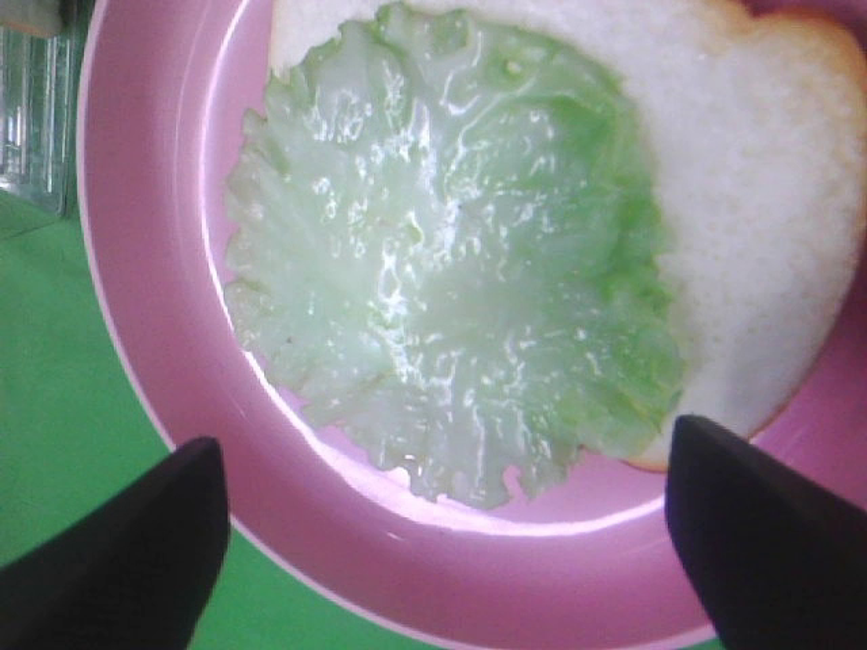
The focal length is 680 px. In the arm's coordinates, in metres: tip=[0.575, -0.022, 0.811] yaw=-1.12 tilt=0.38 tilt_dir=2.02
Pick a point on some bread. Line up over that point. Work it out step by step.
Bread: at (733, 202)
Going straight down, the gripper lands at: (496, 376)
Offset right in the picture: about 0.044 m
Offset up in the picture: about 0.044 m
Picture right, in the arm's axes = (cos(yaw), sin(yaw)) = (cos(-1.12), sin(-1.12)) = (0.436, -0.900)
Picture up, in the arm's axes = (-sin(yaw), cos(yaw)) = (0.900, 0.436)
Move = offset right * picture right + offset up * picture up = 0.044 * (0.436, -0.900) + 0.044 * (0.900, 0.436) = (0.059, -0.020) m
Goal = tip + move = (0.575, -0.022) + (0.059, -0.020) = (0.634, -0.042) m
Distance to move = sqrt(0.059^2 + (-0.020)^2) = 0.062 m
Lined up before the move (within 0.02 m)? 0.062 >= 0.02, so no
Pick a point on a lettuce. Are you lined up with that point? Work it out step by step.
Lettuce: at (447, 271)
Going straight down, the gripper lands at: (496, 376)
Offset right in the picture: about -0.013 m
Offset up in the picture: about 0.023 m
Picture right, in the arm's axes = (cos(yaw), sin(yaw)) = (cos(-1.12), sin(-1.12)) = (0.436, -0.900)
Picture up, in the arm's axes = (-sin(yaw), cos(yaw)) = (0.900, 0.436)
Move = offset right * picture right + offset up * picture up = -0.013 * (0.436, -0.900) + 0.023 * (0.900, 0.436) = (0.015, 0.022) m
Goal = tip + move = (0.575, -0.022) + (0.015, 0.022) = (0.590, 0.000) m
Distance to move = sqrt(0.015^2 + 0.022^2) = 0.027 m
Lined up (within 0.02 m)? 0.027 >= 0.02, so no
